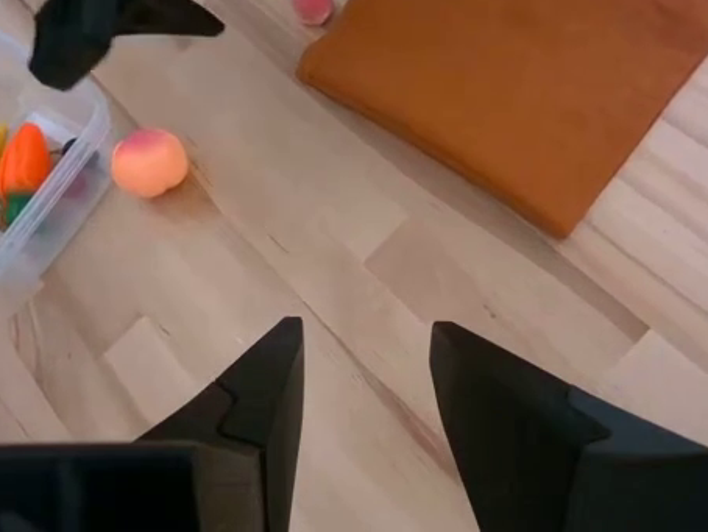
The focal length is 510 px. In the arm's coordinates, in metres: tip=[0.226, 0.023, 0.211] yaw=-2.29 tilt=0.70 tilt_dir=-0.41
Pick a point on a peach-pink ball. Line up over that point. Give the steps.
Peach-pink ball: pixel (150, 166)
Going straight down, the gripper lands at: (421, 390)
Offset right in the picture: about -0.175 m
Offset up in the picture: about 0.151 m
Picture right, in the arm's axes = (cos(yaw), sin(yaw)) = (cos(-2.29), sin(-2.29)) = (-0.659, -0.752)
Picture up, in the arm's axes = (-sin(yaw), cos(yaw)) = (0.752, -0.659)
Move = offset right * picture right + offset up * picture up = -0.175 * (-0.659, -0.752) + 0.151 * (0.752, -0.659) = (0.229, 0.032) m
Goal = tip + move = (0.226, 0.023) + (0.229, 0.032) = (0.455, 0.055) m
Length of the move = sqrt(0.229^2 + 0.032^2) = 0.231 m
Lined up to begin with (within 0.02 m)? 0.231 >= 0.02, so no
